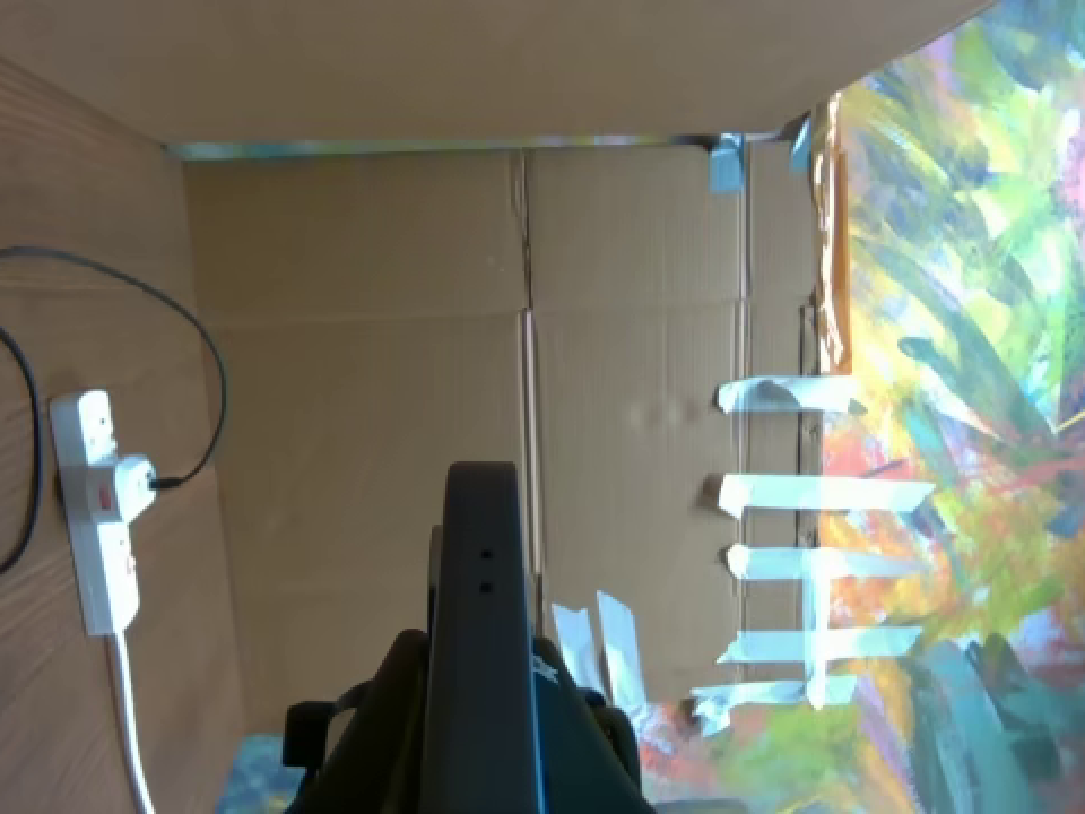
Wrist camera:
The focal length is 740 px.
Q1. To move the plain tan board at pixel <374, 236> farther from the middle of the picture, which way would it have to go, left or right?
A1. left

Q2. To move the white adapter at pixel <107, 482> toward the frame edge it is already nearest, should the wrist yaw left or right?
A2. right

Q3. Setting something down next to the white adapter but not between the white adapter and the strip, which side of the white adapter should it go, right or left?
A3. left

